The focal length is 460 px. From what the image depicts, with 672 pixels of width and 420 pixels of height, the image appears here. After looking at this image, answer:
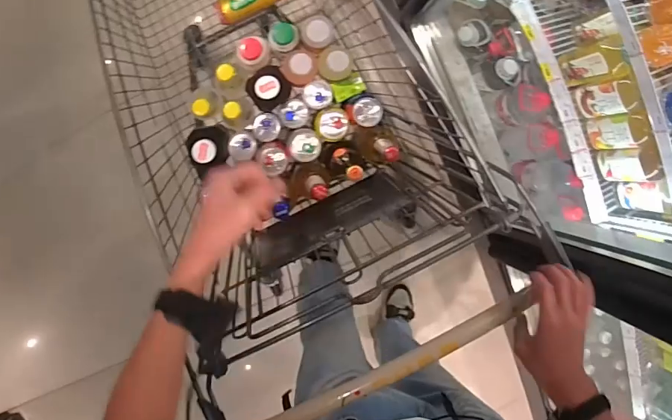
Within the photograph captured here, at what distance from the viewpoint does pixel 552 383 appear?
463 mm

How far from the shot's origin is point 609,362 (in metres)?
1.092

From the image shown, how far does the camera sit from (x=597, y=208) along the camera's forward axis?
890 mm

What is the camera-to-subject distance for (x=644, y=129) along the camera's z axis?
2.325 feet

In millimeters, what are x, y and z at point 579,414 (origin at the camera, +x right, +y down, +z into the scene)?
(274, 230, 427)

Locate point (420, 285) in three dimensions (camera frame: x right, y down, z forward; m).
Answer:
(0.266, 0.237, 1.421)

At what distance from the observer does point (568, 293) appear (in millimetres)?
482

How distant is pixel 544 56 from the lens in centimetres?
83.4

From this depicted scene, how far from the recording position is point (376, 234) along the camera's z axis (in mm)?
1331

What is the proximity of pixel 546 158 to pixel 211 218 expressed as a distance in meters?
0.872

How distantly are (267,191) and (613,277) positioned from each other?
58.0 cm

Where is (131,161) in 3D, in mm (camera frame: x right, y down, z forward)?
(-288, -70, 596)

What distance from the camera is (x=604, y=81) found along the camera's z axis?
0.740 m

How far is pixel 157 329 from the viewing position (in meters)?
0.406
